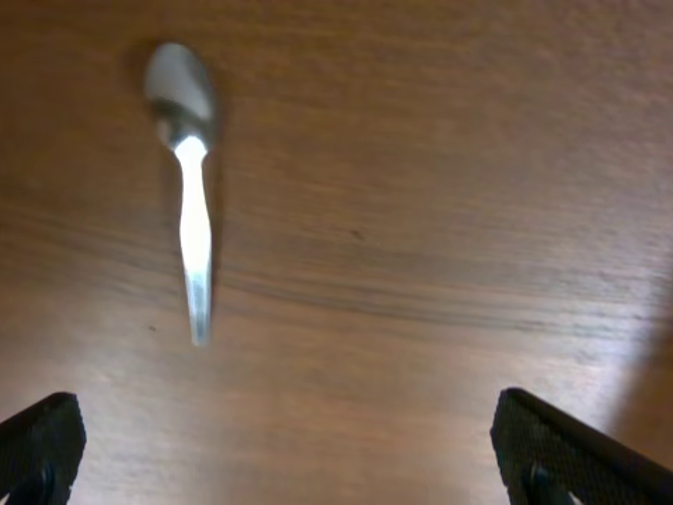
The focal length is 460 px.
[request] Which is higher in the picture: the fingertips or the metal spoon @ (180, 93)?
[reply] the metal spoon @ (180, 93)
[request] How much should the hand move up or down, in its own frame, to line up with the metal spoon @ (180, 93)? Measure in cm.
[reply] 5.0 cm up
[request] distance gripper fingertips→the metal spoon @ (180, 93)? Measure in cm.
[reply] 13.3 cm
